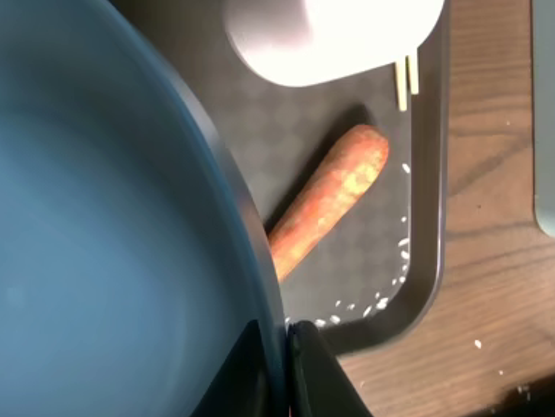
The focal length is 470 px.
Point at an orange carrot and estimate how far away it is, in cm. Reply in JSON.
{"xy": [347, 172], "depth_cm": 23.4}
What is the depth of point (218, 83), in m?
0.234
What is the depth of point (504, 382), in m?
0.343
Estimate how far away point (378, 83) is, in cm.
25.9
